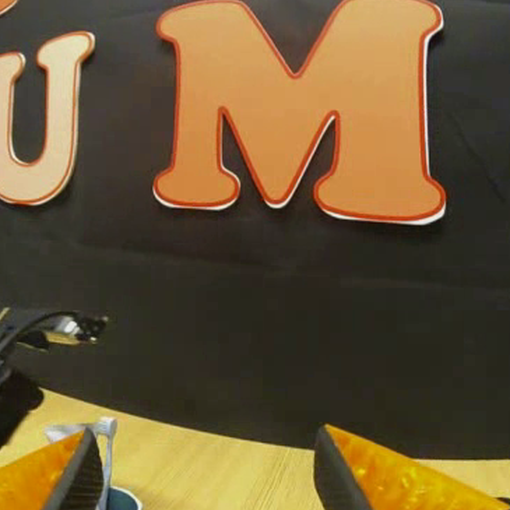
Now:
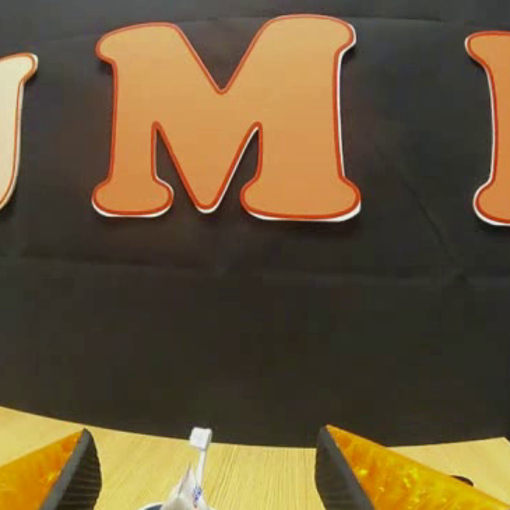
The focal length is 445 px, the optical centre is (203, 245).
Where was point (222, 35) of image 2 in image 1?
[294, 14]
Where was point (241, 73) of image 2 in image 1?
[315, 55]
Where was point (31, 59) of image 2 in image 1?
[88, 38]
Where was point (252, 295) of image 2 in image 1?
[322, 299]
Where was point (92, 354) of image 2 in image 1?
[150, 349]
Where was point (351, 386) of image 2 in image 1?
[417, 400]
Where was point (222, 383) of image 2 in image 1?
[286, 388]
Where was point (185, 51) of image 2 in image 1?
[253, 30]
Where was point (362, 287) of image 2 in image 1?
[440, 297]
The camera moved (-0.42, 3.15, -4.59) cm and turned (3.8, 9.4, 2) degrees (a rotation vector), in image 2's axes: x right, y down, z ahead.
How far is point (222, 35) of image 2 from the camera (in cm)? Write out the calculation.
Same point in image 1: (294, 14)
Lens distortion: too large to triangulate
Depth ≈ 55.8 cm
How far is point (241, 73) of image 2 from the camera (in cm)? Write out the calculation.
Same point in image 1: (315, 55)
Lens distortion: too large to triangulate
Depth ≈ 55.1 cm
